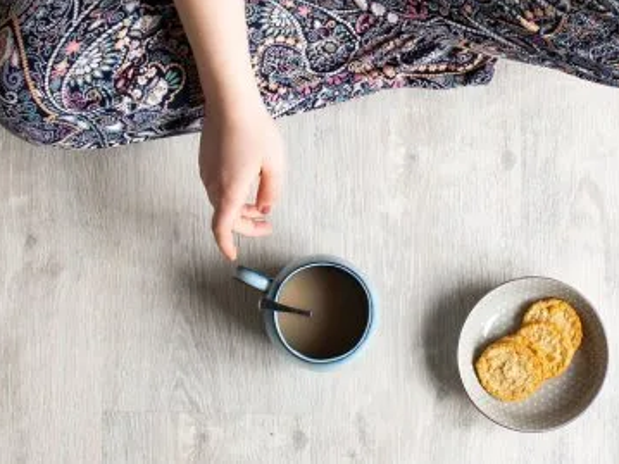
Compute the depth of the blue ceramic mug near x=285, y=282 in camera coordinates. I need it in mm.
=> about 1334 millimeters
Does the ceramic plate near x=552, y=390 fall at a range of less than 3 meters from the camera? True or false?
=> true
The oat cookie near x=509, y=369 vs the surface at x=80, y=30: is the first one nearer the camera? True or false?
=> false
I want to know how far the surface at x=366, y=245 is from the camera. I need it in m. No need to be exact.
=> about 1.41 meters
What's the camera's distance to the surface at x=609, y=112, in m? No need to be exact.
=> about 1.42 meters
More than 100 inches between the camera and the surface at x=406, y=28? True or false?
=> false
